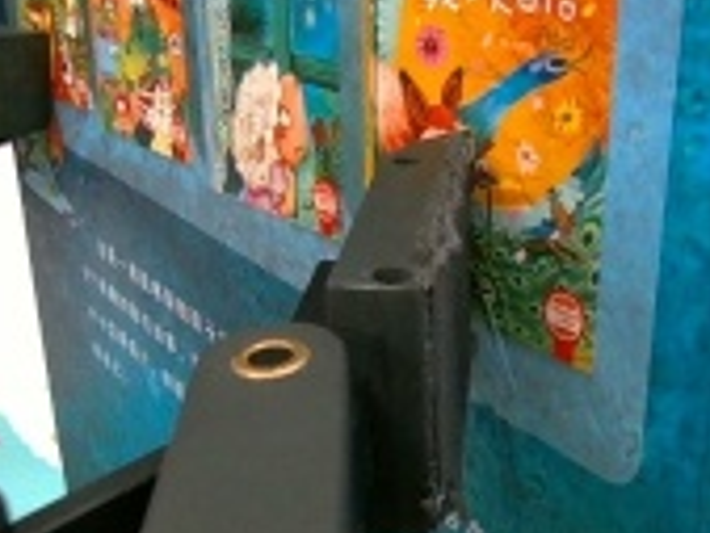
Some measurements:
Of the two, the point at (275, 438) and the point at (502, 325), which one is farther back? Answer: the point at (502, 325)
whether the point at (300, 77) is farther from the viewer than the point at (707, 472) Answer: yes
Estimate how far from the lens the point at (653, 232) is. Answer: 78 millimeters
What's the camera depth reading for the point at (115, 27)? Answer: 193 millimeters
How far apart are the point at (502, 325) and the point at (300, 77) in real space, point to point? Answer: 55 millimeters
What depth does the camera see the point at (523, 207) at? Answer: 92 millimeters
